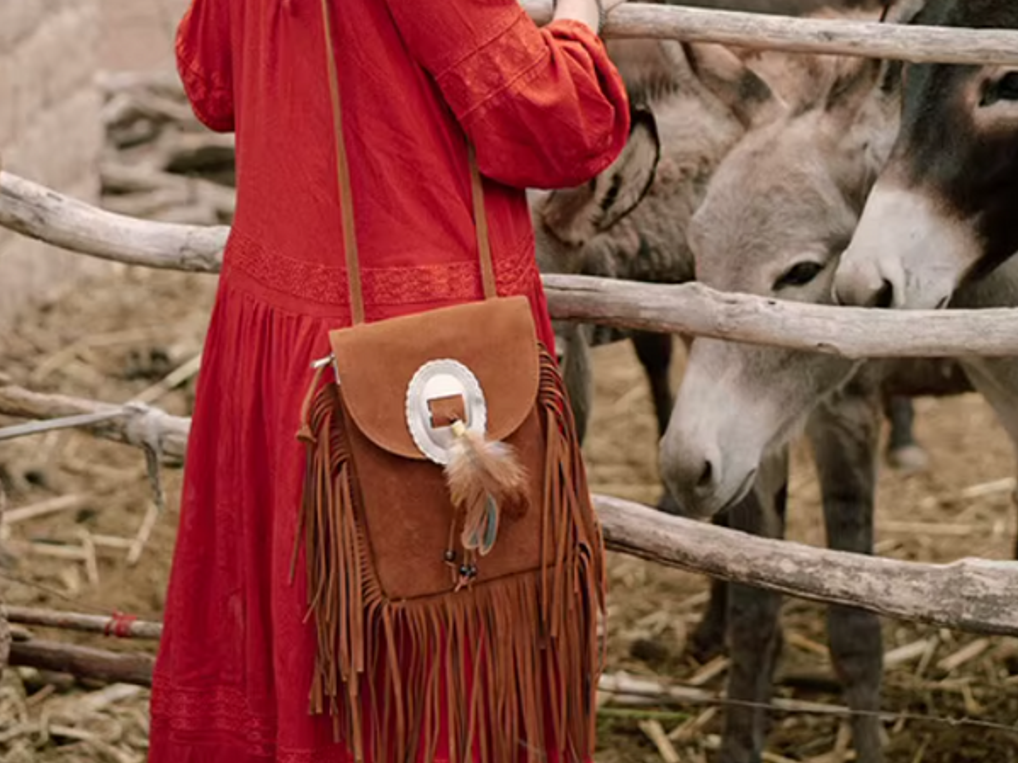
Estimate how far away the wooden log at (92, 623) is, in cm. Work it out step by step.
Edge pixels: (5, 615), (161, 631)
Actual size: about 31.4 cm
Size in pixels = sqrt((161 - 5)^2 + (631 - 615)^2) = 157 px
Focal length: about 1780 px
Distance from the camera = focal length * actual size / size in pixels = 1780 * 31.4 / 157 = 356.0 cm
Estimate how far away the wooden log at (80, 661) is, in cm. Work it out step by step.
Edge pixels: (9, 651), (151, 673)
Actual size: about 28.5 cm
Size in pixels = sqrt((151 - 9)^2 + (673 - 651)^2) = 144 px
Distance from the camera = focal length * actual size / size in pixels = 1780 * 28.5 / 144 = 352.3 cm
